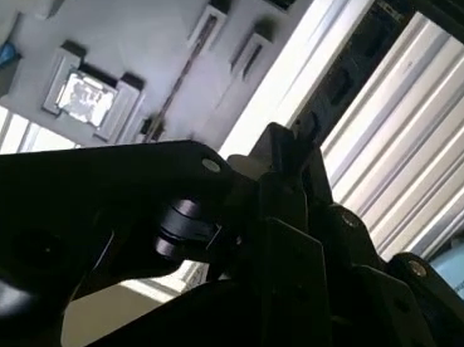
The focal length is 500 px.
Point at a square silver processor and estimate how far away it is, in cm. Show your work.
Position in the image: (86, 99)
Endpoints: (62, 87), (108, 110)
Span in pixels = √((108 - 62)² + (110 - 87)²) = 51 px
Physical span ≈ 3.7 cm
Depth = focal length · physical span / span in pixels = 500 · 3.7 / 51 = 36.3 cm
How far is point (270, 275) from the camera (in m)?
0.08
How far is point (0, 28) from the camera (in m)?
0.33
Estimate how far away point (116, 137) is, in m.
0.39
